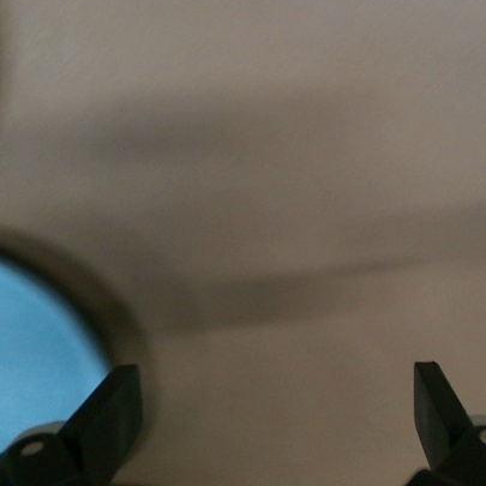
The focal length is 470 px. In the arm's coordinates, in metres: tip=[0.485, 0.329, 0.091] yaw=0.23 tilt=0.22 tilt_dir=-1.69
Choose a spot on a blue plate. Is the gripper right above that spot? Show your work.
Blue plate: at (12, 360)
Spot straight below the gripper: (301, 255)
Error right in the picture ≈ -0.174 m
Error up in the picture ≈ -0.068 m
Picture right, in the arm's axes = (cos(yaw), sin(yaw)) = (cos(0.23), sin(0.23)) = (0.974, 0.228)
Picture up, in the arm's axes = (-sin(yaw), cos(yaw)) = (-0.228, 0.974)
Move = error right × picture right + error up × picture up = -0.174 × (0.974, 0.228) + (-0.068) × (-0.228, 0.974) = (-0.154, -0.106) m
Target = tip + move = (0.485, 0.329) + (-0.154, -0.106) = (0.331, 0.223) m
Distance to move = √((-0.154)² + (-0.106)²) = 0.187 m
Lined up (within 0.02 m)? 0.187 ≥ 0.02, so no
